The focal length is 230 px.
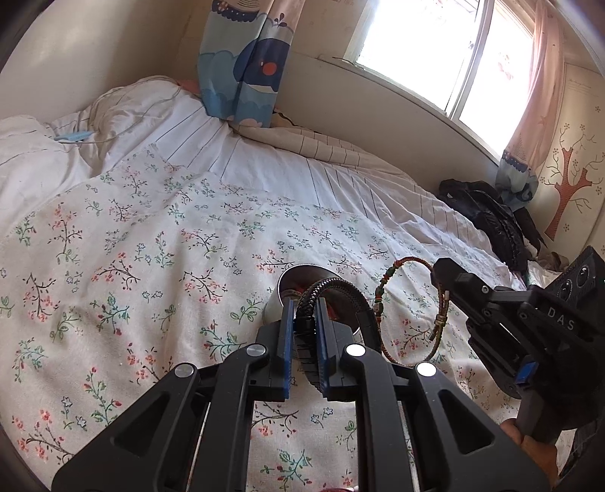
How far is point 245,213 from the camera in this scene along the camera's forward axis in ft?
1.288

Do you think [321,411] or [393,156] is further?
[393,156]

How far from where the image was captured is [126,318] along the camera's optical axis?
168 millimetres

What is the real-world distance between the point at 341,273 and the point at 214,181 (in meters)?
0.321

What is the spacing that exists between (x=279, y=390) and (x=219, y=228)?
31.5cm

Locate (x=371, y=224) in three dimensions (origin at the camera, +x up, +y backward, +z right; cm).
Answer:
(5.2, -52.0, 16.3)

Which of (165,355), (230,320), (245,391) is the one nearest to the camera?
(245,391)

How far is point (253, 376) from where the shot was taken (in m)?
0.067

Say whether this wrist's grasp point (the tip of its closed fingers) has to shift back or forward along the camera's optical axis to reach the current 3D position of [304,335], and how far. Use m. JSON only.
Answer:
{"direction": "back", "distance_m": 0.025}

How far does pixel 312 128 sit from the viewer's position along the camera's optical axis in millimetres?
918

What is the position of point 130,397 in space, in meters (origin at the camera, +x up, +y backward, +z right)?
(-0.124, -0.123, -0.140)

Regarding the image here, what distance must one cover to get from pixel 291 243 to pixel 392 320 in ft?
0.626

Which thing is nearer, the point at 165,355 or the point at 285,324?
the point at 285,324

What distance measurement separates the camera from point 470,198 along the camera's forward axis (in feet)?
2.662

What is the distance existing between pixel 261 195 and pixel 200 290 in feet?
0.968

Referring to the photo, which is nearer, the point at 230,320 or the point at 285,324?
the point at 285,324

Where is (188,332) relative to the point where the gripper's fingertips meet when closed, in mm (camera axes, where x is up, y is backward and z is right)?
(-44, -56, -102)

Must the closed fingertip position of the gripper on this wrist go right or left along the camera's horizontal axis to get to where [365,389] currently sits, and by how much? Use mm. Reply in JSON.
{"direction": "right", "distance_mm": 19}

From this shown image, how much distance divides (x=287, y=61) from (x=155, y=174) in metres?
0.773

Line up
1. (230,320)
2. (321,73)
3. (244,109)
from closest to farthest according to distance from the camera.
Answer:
(230,320) < (244,109) < (321,73)

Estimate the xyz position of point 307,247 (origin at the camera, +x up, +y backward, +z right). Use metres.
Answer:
(-0.001, -0.370, 0.012)

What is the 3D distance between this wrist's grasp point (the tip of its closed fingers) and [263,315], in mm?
126

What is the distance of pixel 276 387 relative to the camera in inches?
2.46

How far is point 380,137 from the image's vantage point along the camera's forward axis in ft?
3.069

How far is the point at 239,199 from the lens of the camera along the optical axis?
438 mm

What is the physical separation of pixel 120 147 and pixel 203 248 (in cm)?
32.1

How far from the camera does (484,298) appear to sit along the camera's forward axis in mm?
108
